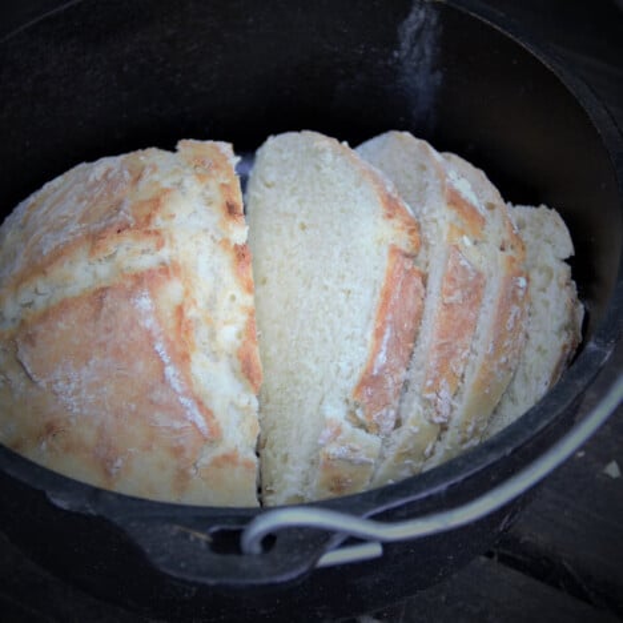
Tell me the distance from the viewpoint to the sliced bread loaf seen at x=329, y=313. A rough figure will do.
623 millimetres
